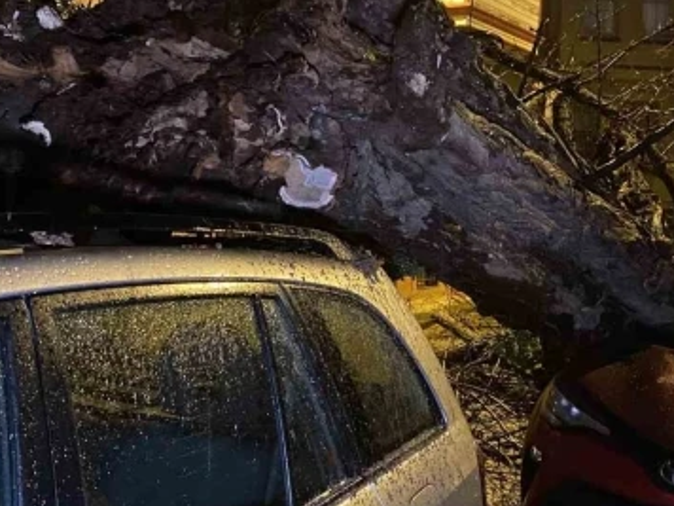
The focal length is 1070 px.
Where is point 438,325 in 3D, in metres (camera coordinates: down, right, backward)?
(0.61, 0.86, -9.06)

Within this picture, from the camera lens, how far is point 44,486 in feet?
5.38

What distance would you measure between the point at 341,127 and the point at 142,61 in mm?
878

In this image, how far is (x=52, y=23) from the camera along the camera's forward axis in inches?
167

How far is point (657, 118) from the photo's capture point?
786 cm

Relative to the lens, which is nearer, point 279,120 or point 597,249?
point 279,120

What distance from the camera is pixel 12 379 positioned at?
1.65 metres

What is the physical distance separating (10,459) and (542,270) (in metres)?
4.29

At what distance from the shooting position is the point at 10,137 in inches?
169

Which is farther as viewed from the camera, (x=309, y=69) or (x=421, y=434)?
(x=309, y=69)

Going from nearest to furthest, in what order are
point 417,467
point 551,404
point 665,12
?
point 417,467
point 551,404
point 665,12

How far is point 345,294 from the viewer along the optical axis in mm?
2740

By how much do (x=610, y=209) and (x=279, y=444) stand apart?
3.82 meters

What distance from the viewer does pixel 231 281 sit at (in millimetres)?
2262

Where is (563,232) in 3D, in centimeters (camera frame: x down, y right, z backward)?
(-11, 116, -546)

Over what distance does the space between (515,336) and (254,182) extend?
13.1 feet

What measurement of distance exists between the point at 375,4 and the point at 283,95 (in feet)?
2.08

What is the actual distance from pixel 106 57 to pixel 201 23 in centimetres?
41

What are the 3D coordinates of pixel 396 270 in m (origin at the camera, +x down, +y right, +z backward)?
(0.08, 0.30, -5.37)

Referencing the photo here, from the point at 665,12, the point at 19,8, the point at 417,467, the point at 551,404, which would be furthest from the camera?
the point at 665,12

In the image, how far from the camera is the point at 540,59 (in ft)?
23.0

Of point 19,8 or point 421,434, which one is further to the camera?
point 19,8

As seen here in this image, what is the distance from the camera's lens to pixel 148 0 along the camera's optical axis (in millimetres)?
4536
